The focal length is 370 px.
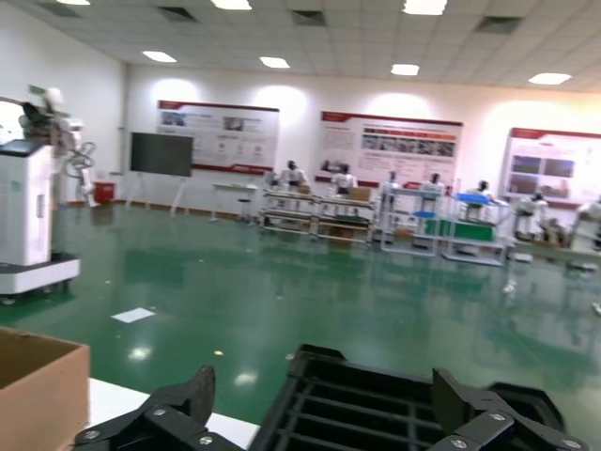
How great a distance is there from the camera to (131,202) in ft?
25.403

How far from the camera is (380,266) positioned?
16.238 ft

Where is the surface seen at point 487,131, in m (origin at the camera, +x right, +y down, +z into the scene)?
(3.254, -1.702, 6.418)

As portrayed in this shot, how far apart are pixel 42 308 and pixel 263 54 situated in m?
5.549

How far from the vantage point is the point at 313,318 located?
301.9 centimetres

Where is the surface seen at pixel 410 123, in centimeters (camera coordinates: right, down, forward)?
(198.4, -191.3, 672.5)

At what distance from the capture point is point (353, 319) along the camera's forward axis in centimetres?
306.4

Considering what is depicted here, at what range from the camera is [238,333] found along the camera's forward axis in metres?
2.610

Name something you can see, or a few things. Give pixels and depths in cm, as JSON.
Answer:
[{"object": "container", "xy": [375, 394], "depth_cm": 50.8}, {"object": "box", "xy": [37, 384], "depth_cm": 41.0}]

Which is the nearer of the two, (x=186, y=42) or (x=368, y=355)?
(x=368, y=355)

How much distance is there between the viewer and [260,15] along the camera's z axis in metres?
5.243

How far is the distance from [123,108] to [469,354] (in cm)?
823.1

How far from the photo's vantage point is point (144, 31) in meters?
6.421

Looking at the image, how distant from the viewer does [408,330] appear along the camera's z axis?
2.976m

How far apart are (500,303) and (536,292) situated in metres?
0.970

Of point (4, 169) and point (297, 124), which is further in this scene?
point (297, 124)

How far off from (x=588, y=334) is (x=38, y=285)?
461.6 cm
